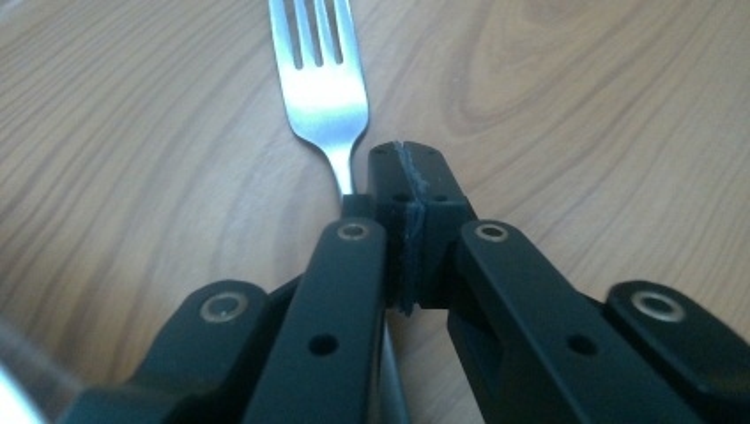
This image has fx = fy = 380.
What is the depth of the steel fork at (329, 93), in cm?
11.0
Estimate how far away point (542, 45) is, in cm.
12.4
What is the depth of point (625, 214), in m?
0.122
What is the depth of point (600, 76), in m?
0.126
